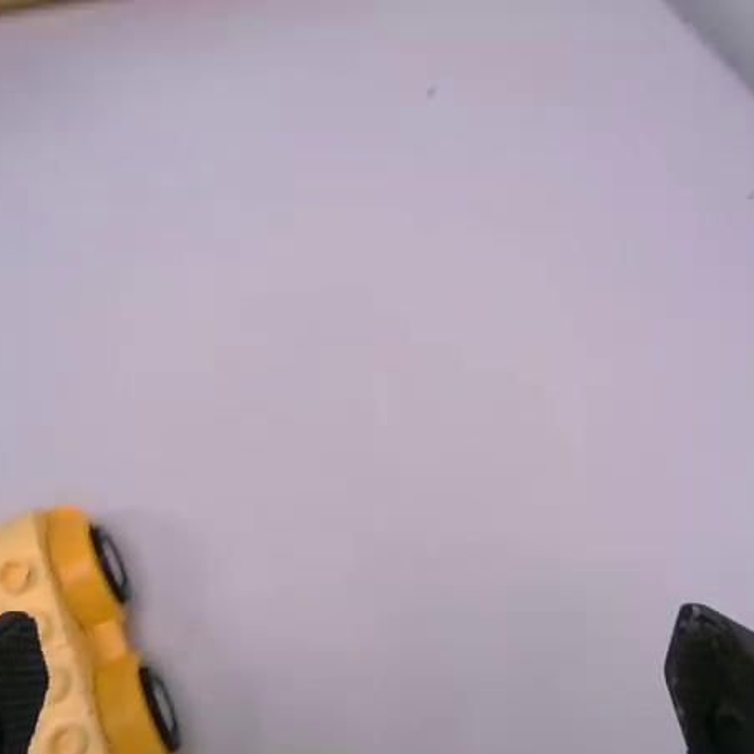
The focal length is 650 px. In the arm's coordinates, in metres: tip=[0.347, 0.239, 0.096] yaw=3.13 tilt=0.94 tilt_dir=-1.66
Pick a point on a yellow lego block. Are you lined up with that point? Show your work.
Yellow lego block: pixel (105, 738)
Where the gripper would land, going straight down: (315, 699)
Gap right in the image ≈ -0.057 m
Gap up in the image ≈ -0.012 m
Image right, in the arm's axes = (cos(yaw), sin(yaw)) = (cos(3.13), sin(3.13)) = (-1.000, 0.012)
Image up, in the arm's axes = (-sin(yaw), cos(yaw)) = (-0.012, -1.000)
Move = gap right · image right + gap up · image up = -0.057 · (-1.000, 0.012) + (-0.012) · (-0.012, -1.000) = (0.057, 0.011) m
Target = tip + move = (0.347, 0.239) + (0.057, 0.011) = (0.404, 0.250) m
Length of the move = √(0.057² + 0.011²) = 0.058 m
Lined up (within 0.02 m)? 0.058 ≥ 0.02, so no
